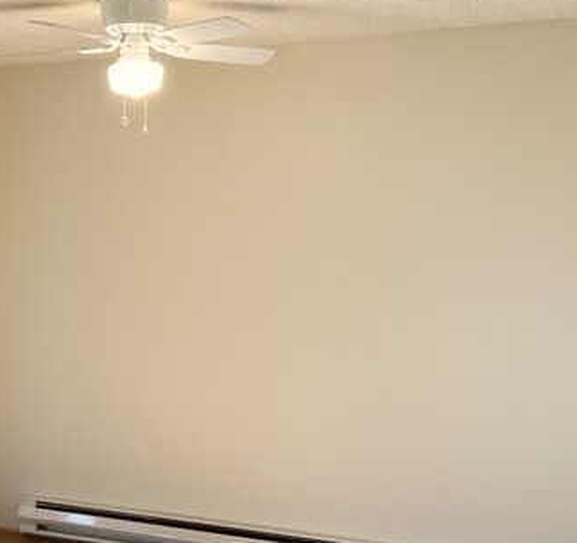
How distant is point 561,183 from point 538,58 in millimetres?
508

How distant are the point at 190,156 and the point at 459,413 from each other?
1.70 m

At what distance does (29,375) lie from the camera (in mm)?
5043

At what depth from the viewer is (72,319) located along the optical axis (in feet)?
16.2

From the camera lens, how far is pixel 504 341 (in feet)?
13.5

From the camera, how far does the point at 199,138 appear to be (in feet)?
15.2

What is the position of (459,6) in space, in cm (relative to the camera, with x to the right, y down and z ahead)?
(63, -98, 376)

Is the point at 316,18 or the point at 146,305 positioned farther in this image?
the point at 146,305

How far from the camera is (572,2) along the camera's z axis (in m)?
3.72

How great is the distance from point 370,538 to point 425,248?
1306 millimetres

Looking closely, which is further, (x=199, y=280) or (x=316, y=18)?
(x=199, y=280)

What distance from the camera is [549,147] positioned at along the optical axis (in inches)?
159

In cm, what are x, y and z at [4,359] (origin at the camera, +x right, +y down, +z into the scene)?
(-148, 46, 509)

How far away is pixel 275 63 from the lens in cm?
446

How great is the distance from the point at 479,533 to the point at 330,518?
0.67 metres

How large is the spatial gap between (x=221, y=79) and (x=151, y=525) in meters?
2.12

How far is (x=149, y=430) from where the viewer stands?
15.7 feet

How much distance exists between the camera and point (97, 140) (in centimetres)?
486

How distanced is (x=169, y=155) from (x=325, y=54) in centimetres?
88

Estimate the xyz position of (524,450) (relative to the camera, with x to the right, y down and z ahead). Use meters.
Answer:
(0.97, 0.74, 4.09)
